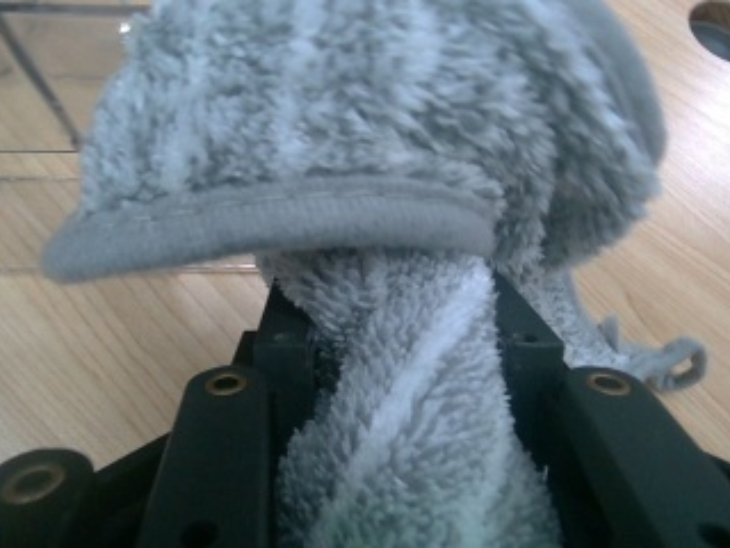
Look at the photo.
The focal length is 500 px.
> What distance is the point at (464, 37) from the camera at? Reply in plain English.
From the lens, the point at (464, 37) is about 0.080 m away.
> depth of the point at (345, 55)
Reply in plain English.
From the look of it, the point at (345, 55) is 0.077 m from the camera.
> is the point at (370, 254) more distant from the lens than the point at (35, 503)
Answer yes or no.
Yes
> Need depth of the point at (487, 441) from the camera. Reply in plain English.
From the look of it, the point at (487, 441) is 0.071 m from the camera.
